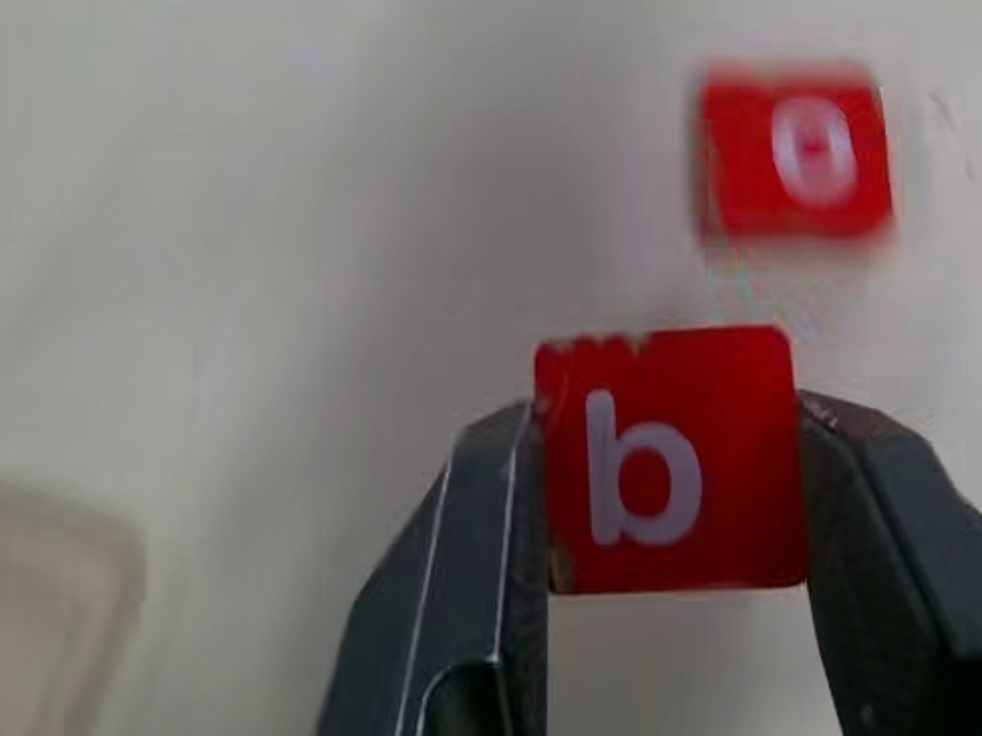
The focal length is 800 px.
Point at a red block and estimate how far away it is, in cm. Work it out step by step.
Location: (791, 139)
Endpoints: (702, 154), (885, 150)
Size in pixels = √((885 − 702)² + (154 − 150)²) = 183 px
True size ≈ 2.9 cm
Distance from the camera = focal length × true size / size in pixels = 800 × 2.9 / 183 = 12.7 cm
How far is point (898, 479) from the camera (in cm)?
7.1
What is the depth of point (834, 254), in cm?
13.1
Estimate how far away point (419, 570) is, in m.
0.067
